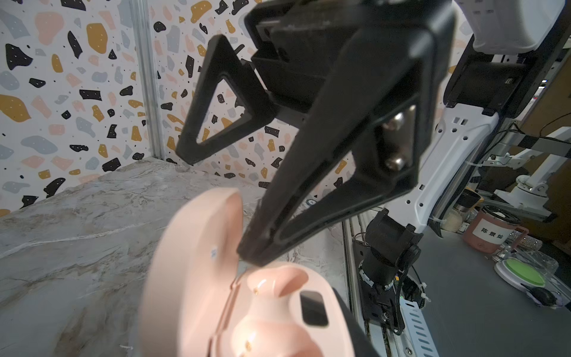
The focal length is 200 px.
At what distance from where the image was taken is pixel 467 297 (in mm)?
434

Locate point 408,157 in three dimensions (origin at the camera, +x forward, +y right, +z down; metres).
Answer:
(0.077, 0.049, -0.011)

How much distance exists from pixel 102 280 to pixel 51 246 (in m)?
0.14

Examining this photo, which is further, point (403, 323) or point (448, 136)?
point (403, 323)

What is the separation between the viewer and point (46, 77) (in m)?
0.44

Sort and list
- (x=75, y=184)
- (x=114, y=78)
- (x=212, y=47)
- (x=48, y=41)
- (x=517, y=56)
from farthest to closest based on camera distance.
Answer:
(x=114, y=78)
(x=75, y=184)
(x=48, y=41)
(x=517, y=56)
(x=212, y=47)

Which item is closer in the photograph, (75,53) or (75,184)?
(75,53)

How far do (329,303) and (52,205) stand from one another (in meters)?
0.66

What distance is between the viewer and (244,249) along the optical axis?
0.07 m

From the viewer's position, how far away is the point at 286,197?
6.8 cm

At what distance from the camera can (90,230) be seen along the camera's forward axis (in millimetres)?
412

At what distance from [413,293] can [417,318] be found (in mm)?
55

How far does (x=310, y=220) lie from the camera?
84mm

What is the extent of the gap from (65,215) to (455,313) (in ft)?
2.76

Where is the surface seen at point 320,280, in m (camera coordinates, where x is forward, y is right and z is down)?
(0.077, 0.015, 0.033)

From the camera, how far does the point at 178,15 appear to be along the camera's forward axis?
0.59 meters

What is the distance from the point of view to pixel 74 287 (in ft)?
1.03
